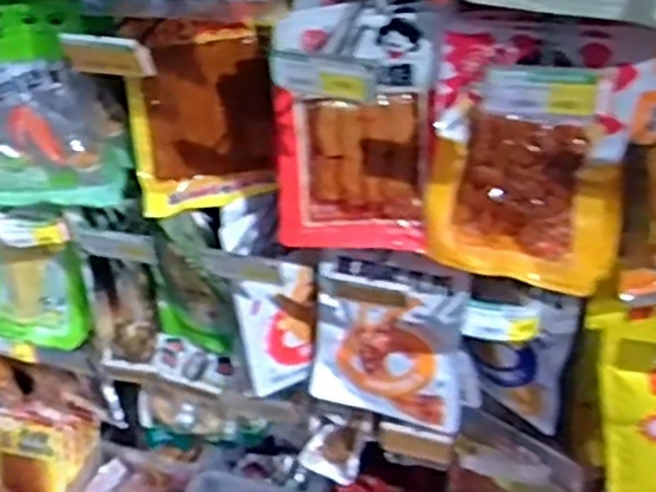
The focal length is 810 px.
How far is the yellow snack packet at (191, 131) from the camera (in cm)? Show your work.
Endpoints: (170, 19), (170, 218)
Actual span ≈ 24.0 cm
Apparent span = 218 - 19 = 199 px
Depth = focal length * actual span / apparent span = 810 * 24.0 / 199 = 97.7 cm
